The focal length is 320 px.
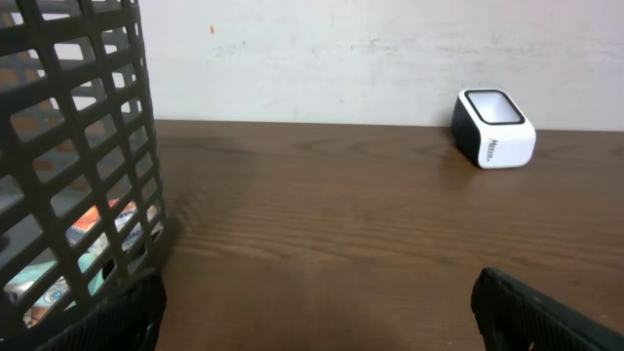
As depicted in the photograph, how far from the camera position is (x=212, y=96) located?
1.958 feet

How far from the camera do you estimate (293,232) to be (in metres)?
0.36

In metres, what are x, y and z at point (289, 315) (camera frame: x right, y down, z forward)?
(-0.022, 0.119, 0.270)

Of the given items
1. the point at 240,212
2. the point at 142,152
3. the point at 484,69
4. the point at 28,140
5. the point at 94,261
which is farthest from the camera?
the point at 484,69

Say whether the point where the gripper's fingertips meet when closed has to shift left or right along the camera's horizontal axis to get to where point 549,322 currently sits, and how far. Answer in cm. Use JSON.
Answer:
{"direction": "right", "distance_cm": 5.0}

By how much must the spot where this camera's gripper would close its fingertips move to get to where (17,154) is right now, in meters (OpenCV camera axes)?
(-0.136, -0.044, 0.049)

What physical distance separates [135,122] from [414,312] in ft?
0.90

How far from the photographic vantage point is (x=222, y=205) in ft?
1.30

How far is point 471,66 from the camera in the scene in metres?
0.55

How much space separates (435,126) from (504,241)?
310 mm

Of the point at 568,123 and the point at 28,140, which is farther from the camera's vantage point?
the point at 568,123

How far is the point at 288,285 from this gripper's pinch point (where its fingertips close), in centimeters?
21.3

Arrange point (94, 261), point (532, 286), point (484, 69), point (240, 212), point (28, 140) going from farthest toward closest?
point (484, 69), point (240, 212), point (532, 286), point (94, 261), point (28, 140)

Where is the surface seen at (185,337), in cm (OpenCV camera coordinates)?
(-10.3, 12.9, 25.1)

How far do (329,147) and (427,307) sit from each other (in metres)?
0.31

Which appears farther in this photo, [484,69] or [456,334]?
[484,69]

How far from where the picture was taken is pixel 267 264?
31.6 centimetres

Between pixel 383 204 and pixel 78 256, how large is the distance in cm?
31.4

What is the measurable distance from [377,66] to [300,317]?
44.0 cm

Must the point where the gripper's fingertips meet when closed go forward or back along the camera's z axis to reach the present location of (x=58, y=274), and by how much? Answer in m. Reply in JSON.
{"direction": "forward", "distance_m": 0.079}

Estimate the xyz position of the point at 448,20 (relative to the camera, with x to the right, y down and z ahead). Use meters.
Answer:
(0.219, -0.253, 0.511)

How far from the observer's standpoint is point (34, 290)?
0.523 feet

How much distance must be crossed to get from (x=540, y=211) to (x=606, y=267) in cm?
9.0

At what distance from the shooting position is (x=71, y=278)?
183 millimetres

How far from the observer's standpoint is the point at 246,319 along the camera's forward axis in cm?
26.6

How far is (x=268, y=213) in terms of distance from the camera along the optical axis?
38.5cm

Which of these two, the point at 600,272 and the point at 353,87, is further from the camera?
the point at 353,87
